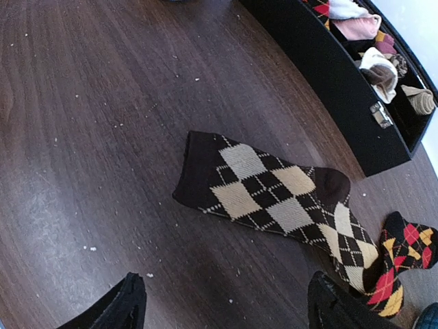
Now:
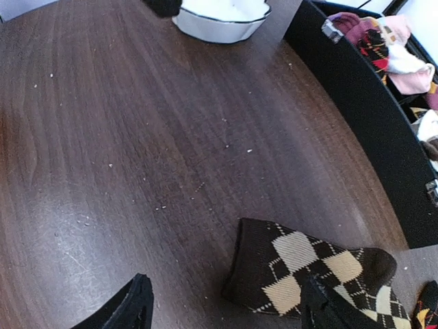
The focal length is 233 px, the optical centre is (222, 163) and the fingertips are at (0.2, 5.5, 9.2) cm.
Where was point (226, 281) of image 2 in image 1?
[177, 185]
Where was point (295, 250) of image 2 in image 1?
[242, 160]
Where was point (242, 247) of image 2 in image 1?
[190, 154]
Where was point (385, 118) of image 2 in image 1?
[326, 53]
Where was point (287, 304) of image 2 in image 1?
[238, 209]
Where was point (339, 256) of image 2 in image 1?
[288, 169]
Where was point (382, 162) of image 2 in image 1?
[328, 93]
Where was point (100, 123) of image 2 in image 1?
[68, 65]
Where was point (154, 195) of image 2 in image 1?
[113, 115]
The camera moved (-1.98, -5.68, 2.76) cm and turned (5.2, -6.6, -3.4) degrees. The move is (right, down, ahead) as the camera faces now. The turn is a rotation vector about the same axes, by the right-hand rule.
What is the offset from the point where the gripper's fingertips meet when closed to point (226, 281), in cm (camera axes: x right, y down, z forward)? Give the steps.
Match in image 1: (177, 185)
Lens distortion: too large to triangulate
Depth ≈ 16.9 cm
Right of the camera ≈ 0.3 cm
Down from the camera ≈ 9.4 cm
Offset = (right, down, depth) - fingertips = (0.3, 9.4, 16.9) - (0.2, 5.5, 9.2) = (0.1, 3.9, 7.7) cm
If I closed now, would that point be between the fingertips? no
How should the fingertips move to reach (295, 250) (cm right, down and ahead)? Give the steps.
Match in image 1: (242, 160)
Lens distortion: too large to triangulate
Depth ≈ 18.5 cm
Right of the camera ≈ 6.3 cm
Down from the camera ≈ 7.6 cm
Offset = (right, down, depth) - fingertips = (6.3, 7.6, 18.5) - (0.2, 5.5, 9.2) = (6.1, 2.1, 9.3) cm
If I closed now, would that point be between the fingertips? no
